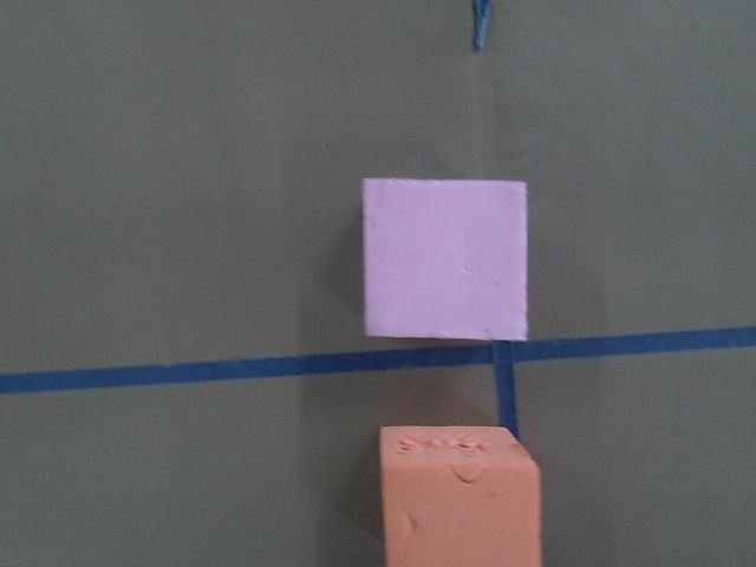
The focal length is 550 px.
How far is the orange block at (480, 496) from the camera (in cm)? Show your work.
Real span ≈ 6.1 cm
Edges: (383, 496), (539, 496)
Apparent span = 539 - 383 = 156 px
Distance = focal length * real span / apparent span = 550 * 6.1 / 156 = 21.5 cm
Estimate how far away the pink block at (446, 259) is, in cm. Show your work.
Real span ≈ 6.2 cm
Edges: (365, 259), (526, 259)
Apparent span = 526 - 365 = 161 px
Distance = focal length * real span / apparent span = 550 * 6.2 / 161 = 21.2 cm
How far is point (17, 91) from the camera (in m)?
0.266
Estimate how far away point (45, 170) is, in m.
0.268
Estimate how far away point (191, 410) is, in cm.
27.1
